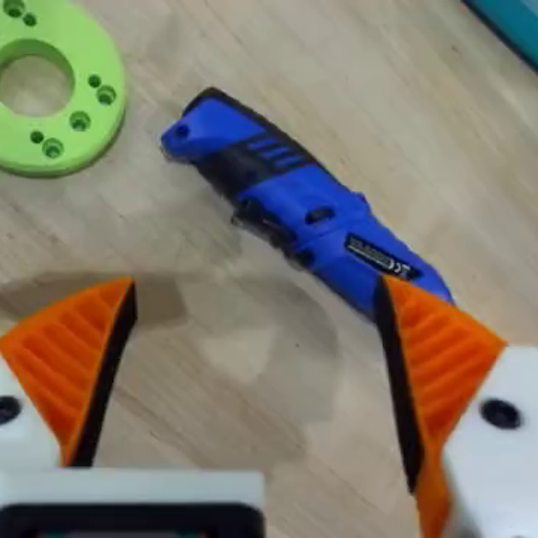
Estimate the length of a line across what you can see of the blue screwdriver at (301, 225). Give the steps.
True span ~ 4.9 cm
Opposite edges: (281, 251), (337, 181)
Span in the image = sqrt((337 - 281)**2 + (251 - 181)**2) = 90 px
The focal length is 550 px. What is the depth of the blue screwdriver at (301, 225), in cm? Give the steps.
Distance = focal length * true span / span in the image = 550 * 4.9 / 90 = 29.9 cm
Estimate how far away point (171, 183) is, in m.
0.30
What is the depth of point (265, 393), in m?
0.32
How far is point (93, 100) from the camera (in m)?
0.27
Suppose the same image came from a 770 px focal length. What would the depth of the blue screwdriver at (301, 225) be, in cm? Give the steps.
Distance = focal length * true span / span in the image = 770 * 4.9 / 90 = 41.9 cm
